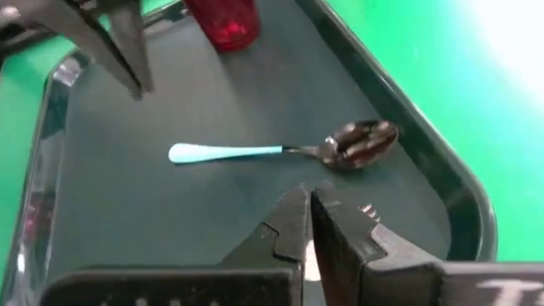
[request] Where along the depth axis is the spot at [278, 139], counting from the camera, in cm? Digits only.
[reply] 30.2
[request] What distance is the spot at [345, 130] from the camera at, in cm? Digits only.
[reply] 26.1
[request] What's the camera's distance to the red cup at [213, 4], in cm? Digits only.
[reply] 35.4
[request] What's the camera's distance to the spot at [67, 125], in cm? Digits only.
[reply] 41.8
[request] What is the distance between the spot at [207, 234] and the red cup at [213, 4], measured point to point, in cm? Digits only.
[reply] 24.5
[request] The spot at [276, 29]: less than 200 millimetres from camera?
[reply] No
